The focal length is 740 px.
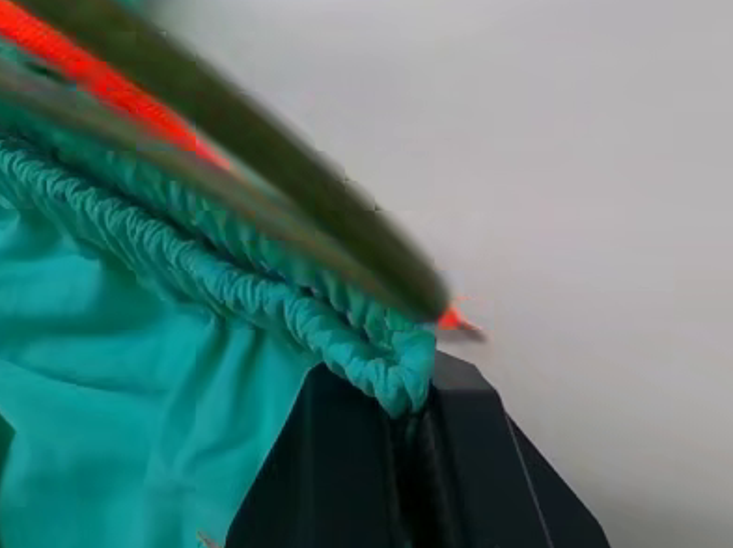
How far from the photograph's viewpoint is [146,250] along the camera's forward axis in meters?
0.099

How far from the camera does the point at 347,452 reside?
0.219ft

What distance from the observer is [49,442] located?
12.5cm

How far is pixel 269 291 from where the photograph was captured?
0.084m

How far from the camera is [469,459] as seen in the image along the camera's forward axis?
0.068m

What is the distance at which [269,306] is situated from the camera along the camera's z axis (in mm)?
84

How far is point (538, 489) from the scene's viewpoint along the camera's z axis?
0.067m

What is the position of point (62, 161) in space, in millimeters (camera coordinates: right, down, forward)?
(-41, -15, 97)

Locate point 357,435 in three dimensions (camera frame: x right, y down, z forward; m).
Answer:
(-0.001, 0.015, 0.069)

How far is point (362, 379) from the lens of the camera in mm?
74

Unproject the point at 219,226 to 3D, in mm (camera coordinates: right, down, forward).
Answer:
(-17, -5, 84)

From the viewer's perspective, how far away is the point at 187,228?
0.091 meters
